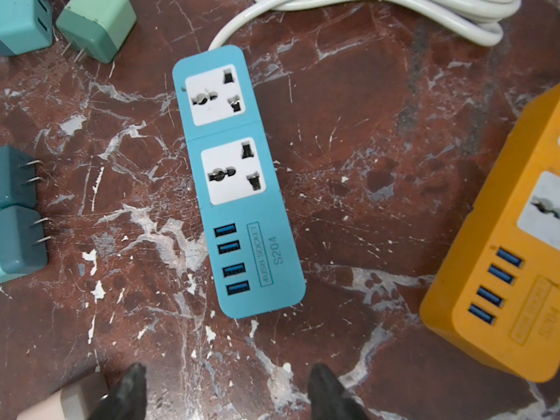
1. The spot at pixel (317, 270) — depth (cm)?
20 cm.
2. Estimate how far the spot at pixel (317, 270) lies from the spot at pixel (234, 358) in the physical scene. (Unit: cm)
7 cm.
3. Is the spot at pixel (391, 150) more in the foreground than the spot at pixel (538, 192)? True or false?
False.
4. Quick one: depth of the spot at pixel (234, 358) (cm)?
18 cm.
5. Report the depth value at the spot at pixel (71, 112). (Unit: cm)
21 cm.
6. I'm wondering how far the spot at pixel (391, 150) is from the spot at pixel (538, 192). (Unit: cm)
8 cm.
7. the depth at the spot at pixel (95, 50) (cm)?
20 cm.
